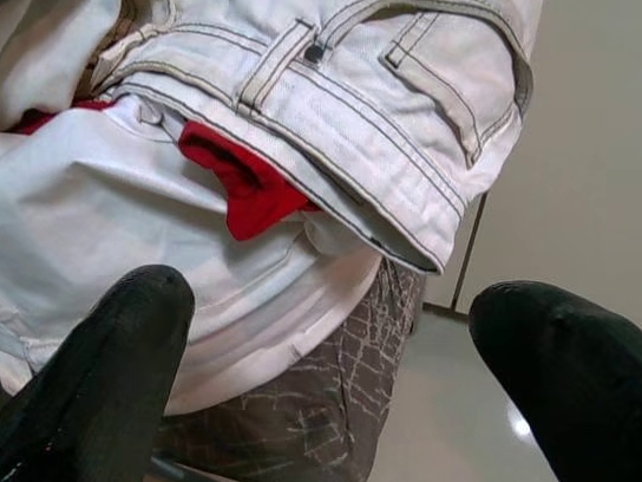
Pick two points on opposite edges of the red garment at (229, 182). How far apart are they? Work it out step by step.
Physical span: about 5.4 cm
Endpoints: (180, 139), (276, 222)
Span in pixels = sqrt((276 - 180)^2 + (222 - 139)^2) = 127 px
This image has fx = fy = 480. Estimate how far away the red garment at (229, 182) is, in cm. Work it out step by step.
Distance from the camera = focal length * physical span / span in pixels = 480 * 5.4 / 127 = 20.4 cm
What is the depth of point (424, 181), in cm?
22.0
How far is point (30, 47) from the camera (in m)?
0.221
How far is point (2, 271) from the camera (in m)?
0.254
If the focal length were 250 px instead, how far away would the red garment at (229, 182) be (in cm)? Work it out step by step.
Distance from the camera = focal length * physical span / span in pixels = 250 * 5.4 / 127 = 10.6 cm
